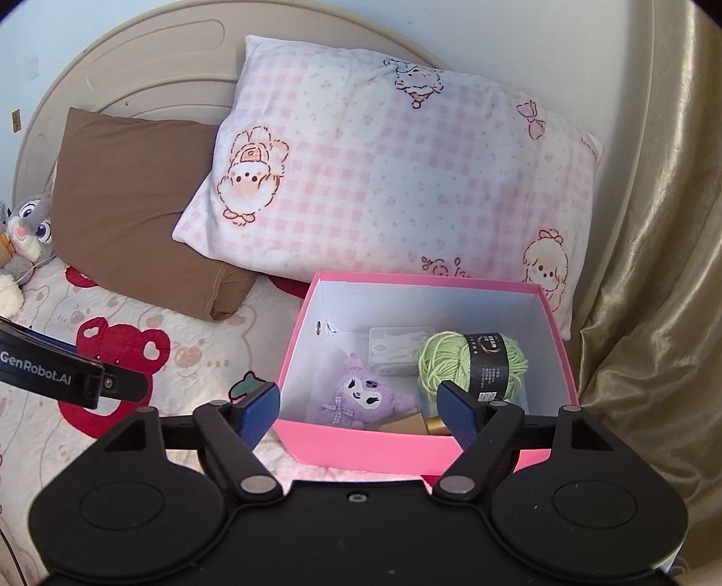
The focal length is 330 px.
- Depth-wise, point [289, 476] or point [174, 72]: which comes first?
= point [289, 476]
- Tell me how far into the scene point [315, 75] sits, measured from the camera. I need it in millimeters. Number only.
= 397
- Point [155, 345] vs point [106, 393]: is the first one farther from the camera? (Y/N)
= Y
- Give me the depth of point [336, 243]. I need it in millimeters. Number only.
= 463
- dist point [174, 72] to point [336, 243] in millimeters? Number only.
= 514
